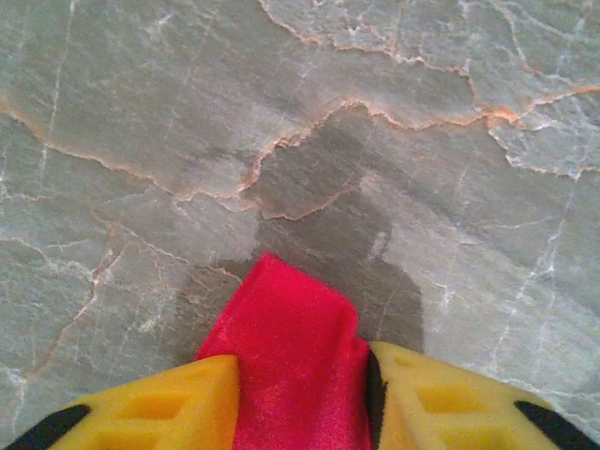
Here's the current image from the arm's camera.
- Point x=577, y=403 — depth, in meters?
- 0.096 m
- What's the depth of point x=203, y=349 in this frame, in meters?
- 0.091 m
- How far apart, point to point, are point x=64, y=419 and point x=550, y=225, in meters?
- 0.111 m
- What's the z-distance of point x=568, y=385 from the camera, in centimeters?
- 9.5 cm
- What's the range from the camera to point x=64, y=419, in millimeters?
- 62 mm
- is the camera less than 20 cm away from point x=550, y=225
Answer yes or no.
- Yes
